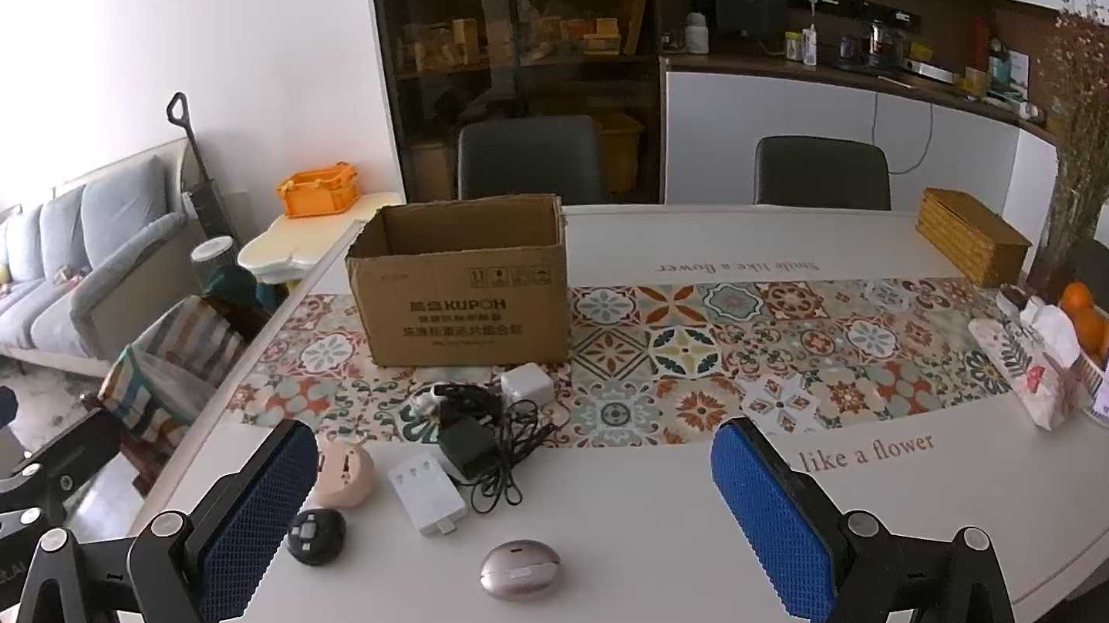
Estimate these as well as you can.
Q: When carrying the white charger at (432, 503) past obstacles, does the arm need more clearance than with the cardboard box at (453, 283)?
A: No
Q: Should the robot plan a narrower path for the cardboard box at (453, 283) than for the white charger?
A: No
